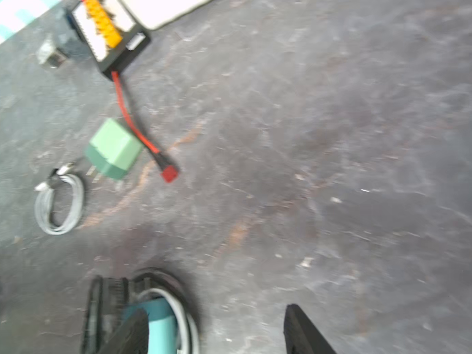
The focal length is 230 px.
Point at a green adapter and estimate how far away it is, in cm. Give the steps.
Pixel: (115, 147)
Edge pixels: (97, 171), (127, 130)
Span in pixels = sqrt((127 - 97)**2 + (171 - 130)**2) = 51 px
Physical span ~ 4.8 cm
Distance = focal length * physical span / span in pixels = 230 * 4.8 / 51 = 21.6 cm
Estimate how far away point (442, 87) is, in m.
0.155
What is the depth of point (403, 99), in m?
0.163
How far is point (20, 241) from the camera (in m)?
0.291
